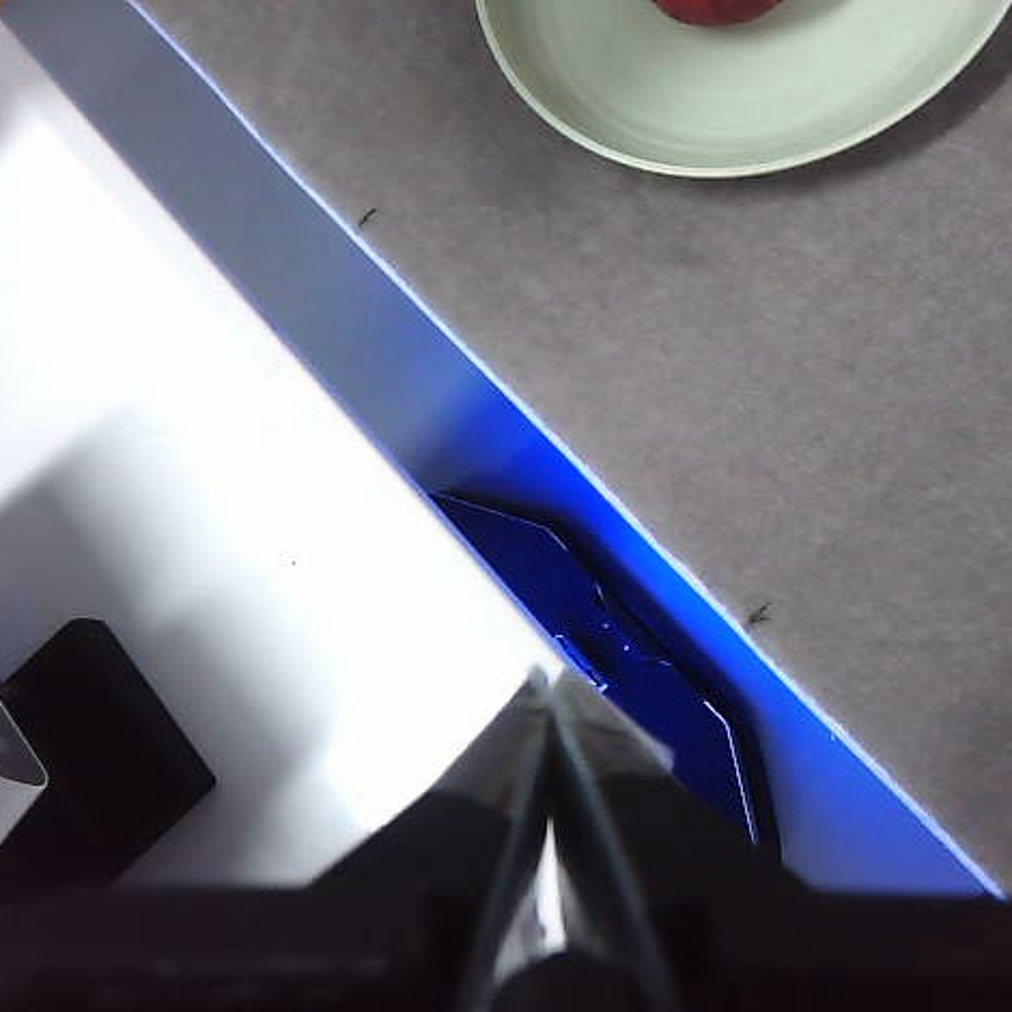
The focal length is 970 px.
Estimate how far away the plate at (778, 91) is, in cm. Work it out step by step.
Actual span ≈ 15.1 cm
Edges: (515, 88), (942, 88)
Span in the image = 942 − 515 = 427 px
Depth = focal length × actual span / span in the image = 970 × 15.1 / 427 = 34.3 cm
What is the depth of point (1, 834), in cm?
27.3
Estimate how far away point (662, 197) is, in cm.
36.0
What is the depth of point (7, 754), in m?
0.28
